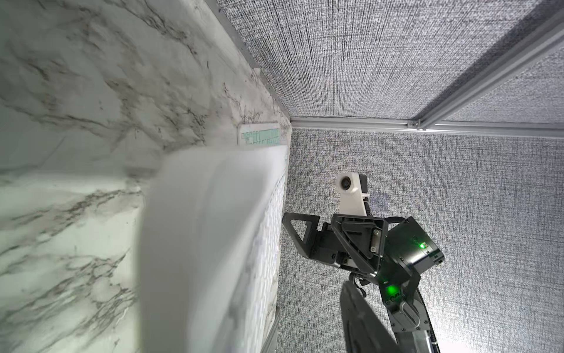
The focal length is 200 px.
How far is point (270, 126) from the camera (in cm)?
51.3
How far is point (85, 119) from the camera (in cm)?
14.0
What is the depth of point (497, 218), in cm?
66.0
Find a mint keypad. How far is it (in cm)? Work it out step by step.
Position in the image: (262, 136)
Opposite edges: (260, 123), (261, 145)
Span in the image = √((261 − 260)² + (145 − 123)²) = 22 px
Actual span ≈ 4.8 cm
Depth = focal length × actual span ÷ span in the image = 200 × 4.8 ÷ 22 = 43.6 cm
